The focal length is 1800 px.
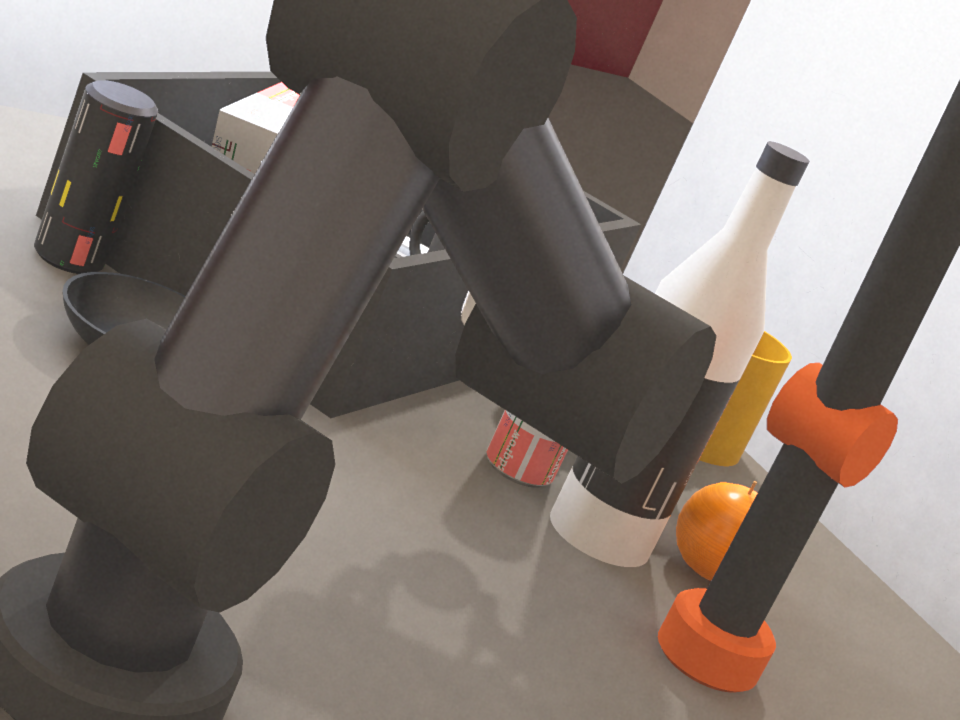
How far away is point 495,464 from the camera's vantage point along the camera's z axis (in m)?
1.283

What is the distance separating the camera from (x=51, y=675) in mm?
822

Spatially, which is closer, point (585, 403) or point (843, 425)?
point (585, 403)

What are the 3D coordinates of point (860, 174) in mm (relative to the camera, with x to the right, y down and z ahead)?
(375, -183, 1771)

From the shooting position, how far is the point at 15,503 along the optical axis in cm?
100.2

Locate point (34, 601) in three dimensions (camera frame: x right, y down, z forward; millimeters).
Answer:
(-215, 116, 865)

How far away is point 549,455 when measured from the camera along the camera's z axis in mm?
1273

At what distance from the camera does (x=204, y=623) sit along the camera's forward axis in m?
0.906

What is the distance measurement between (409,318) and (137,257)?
213 millimetres

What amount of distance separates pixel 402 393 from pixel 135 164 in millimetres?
255

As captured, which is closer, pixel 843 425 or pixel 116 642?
pixel 116 642

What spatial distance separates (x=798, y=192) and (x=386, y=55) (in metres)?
1.120

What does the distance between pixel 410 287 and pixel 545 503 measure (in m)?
0.181

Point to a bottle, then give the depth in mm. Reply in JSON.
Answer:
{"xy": [738, 324], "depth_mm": 1163}

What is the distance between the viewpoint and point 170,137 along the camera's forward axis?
1293mm

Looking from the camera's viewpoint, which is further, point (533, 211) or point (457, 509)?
point (457, 509)

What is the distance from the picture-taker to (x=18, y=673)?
0.827m

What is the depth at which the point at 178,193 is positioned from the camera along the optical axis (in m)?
1.297
